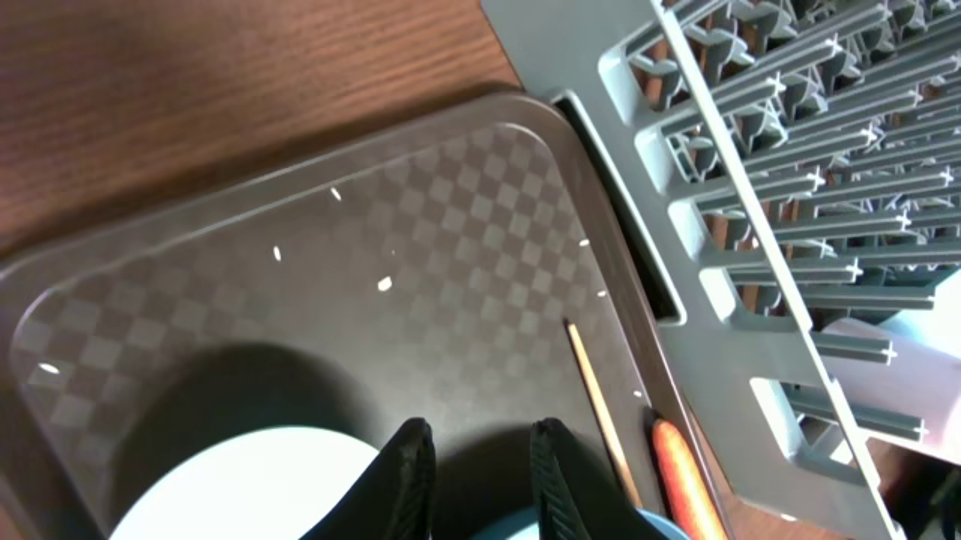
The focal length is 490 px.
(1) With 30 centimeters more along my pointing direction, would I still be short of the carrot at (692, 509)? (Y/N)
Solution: N
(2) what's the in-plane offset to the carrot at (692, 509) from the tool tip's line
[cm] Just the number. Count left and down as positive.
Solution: [-12.9, 19.0]
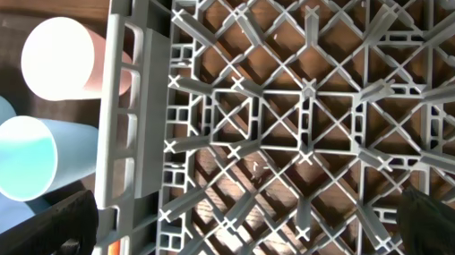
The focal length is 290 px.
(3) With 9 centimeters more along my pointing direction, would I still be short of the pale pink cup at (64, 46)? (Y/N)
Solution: Y
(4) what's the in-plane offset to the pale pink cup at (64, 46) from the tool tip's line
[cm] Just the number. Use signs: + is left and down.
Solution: [17.0, -1.2]
